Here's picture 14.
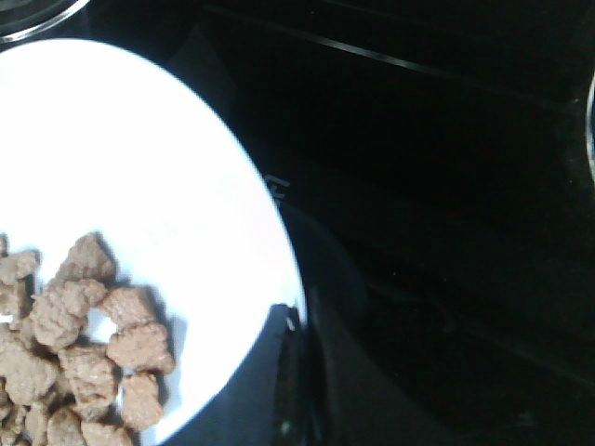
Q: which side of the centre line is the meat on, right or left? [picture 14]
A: Left.
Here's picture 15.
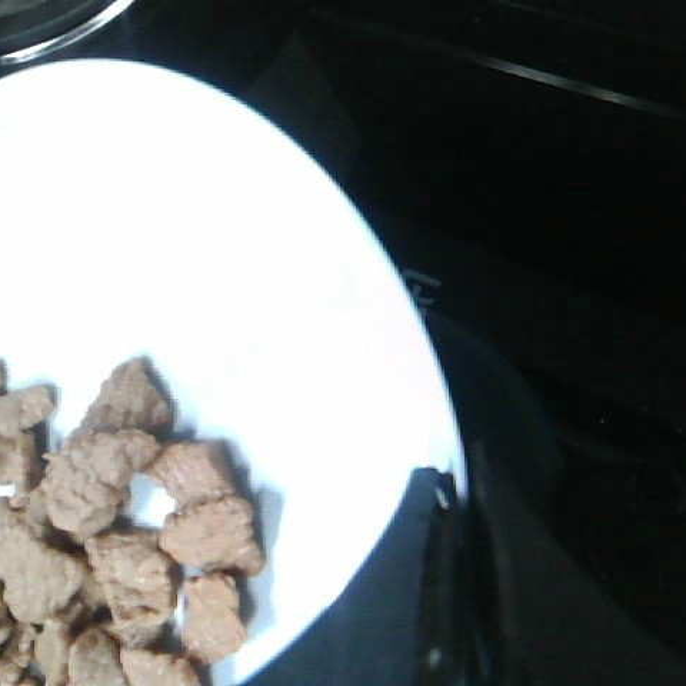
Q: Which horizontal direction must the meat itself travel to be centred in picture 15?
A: Right.
